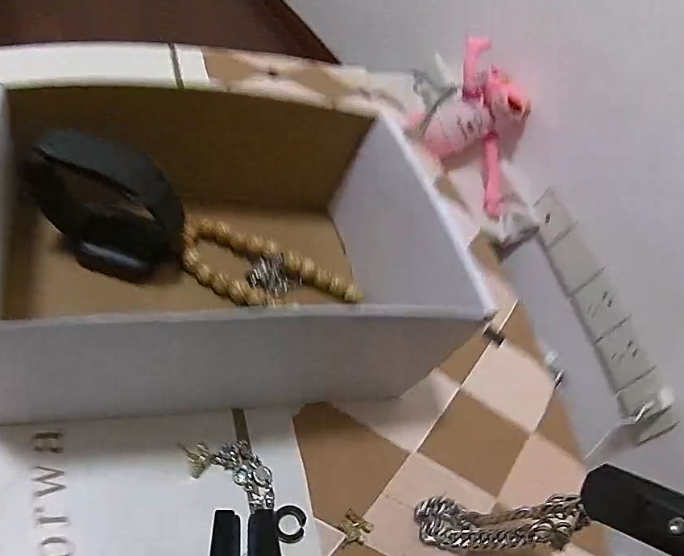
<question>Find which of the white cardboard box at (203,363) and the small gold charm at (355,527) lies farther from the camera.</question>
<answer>The small gold charm is the more distant one.</answer>
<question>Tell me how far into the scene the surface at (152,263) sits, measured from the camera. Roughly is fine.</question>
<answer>Looks like 20 cm.</answer>
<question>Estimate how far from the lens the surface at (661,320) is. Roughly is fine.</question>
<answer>I'd estimate 65 cm.</answer>
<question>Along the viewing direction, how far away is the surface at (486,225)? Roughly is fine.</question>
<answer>Roughly 86 cm from the viewpoint.</answer>
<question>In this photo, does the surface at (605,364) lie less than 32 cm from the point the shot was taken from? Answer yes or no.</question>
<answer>No.</answer>
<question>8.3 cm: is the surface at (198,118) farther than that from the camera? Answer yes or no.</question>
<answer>Yes.</answer>
